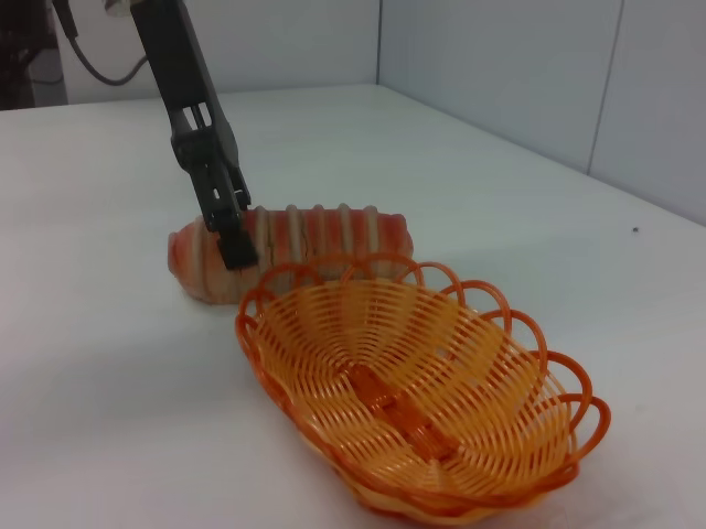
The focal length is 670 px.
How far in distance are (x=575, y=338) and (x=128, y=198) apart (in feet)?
1.162

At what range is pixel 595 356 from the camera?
1.162ft

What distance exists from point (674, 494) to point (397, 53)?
0.687 m

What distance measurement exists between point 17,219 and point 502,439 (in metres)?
0.386

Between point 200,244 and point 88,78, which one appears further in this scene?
point 88,78

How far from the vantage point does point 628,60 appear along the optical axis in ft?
1.770

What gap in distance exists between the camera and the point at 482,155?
65.5cm

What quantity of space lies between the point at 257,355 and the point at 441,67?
572 mm

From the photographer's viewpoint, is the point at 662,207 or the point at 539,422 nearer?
the point at 539,422

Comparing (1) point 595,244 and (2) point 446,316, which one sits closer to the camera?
(2) point 446,316

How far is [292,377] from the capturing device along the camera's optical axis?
0.308 metres

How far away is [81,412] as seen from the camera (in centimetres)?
30.2

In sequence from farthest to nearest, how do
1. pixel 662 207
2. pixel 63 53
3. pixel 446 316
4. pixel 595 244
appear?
pixel 63 53 > pixel 662 207 > pixel 595 244 > pixel 446 316

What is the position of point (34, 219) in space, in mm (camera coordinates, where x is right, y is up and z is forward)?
(-235, 33, 487)

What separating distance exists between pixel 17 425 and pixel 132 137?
1.440 feet

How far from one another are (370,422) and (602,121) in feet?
1.313

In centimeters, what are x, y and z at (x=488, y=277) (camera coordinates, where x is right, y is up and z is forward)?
(8.2, -0.7, 43.1)

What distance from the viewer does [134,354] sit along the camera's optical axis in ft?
1.124

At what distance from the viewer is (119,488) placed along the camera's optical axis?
263 mm

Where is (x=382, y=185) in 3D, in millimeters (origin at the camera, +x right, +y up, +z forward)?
(19, 69, 575)

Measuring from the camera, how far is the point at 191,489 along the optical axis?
264mm

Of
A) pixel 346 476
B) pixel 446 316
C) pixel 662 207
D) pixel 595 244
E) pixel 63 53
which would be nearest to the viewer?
pixel 346 476

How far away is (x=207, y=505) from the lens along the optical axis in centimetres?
25.7
